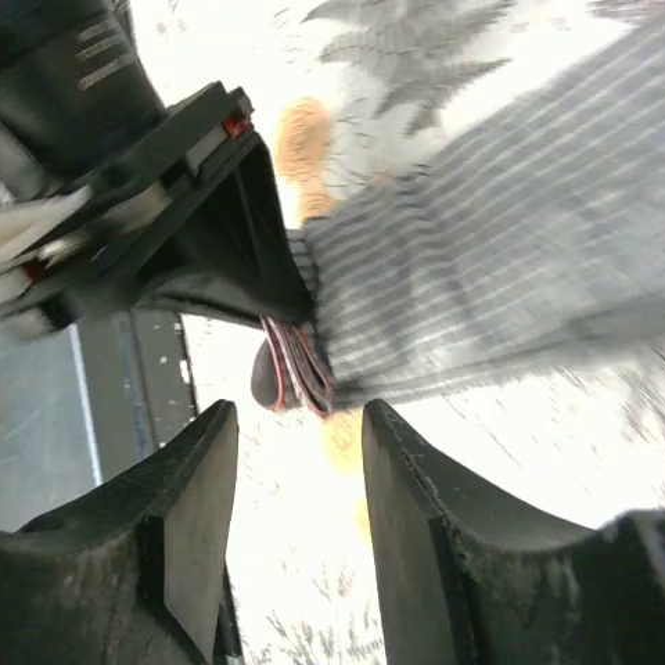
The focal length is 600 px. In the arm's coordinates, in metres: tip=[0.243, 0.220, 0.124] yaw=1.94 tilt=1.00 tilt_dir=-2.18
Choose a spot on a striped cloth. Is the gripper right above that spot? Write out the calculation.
Striped cloth: pixel (649, 208)
Where the gripper would land: (492, 363)
Offset right in the picture ≈ 0.052 m
Offset up in the picture ≈ 0.056 m
Picture right, in the arm's axes = (cos(yaw), sin(yaw)) = (cos(1.94), sin(1.94)) = (-0.361, 0.933)
Picture up, in the arm's axes = (-sin(yaw), cos(yaw)) = (-0.933, -0.361)
Move = offset right · picture right + offset up · picture up = 0.052 · (-0.361, 0.933) + 0.056 · (-0.933, -0.361) = (-0.071, 0.028) m
Target = tip + move = (0.243, 0.220) + (-0.071, 0.028) = (0.172, 0.248) m
Distance to move = √((-0.071)² + 0.028²) = 0.076 m
Lined up (within 0.02 m)? 0.076 ≥ 0.02, so no
